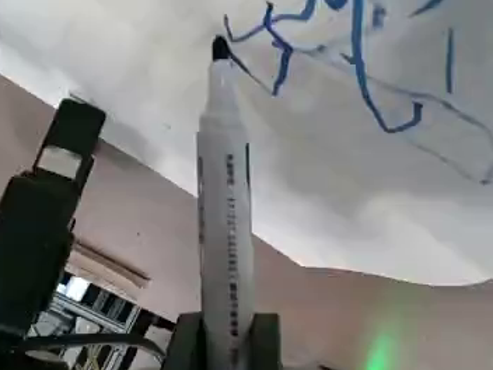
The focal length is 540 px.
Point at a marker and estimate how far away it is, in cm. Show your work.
Position in the image: (224, 185)
Edges: (201, 258), (252, 257)
Size in pixels = √((252 - 201)² + (258 - 257)²) = 51 px
Physical size ≈ 1.4 cm
Distance from the camera = focal length · physical size / size in pixels = 540 · 1.4 / 51 = 14.8 cm
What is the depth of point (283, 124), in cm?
18.0
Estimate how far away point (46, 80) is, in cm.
24.4
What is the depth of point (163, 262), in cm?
60.0
